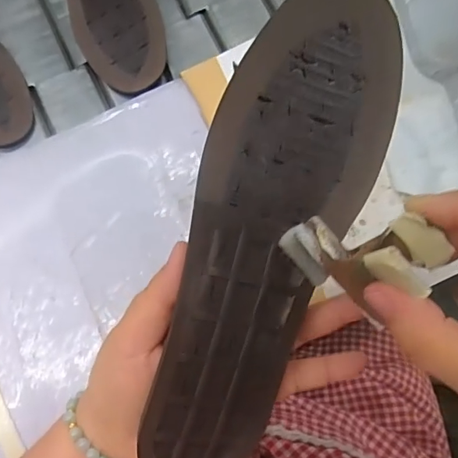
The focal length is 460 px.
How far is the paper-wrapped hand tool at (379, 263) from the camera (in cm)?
20.4
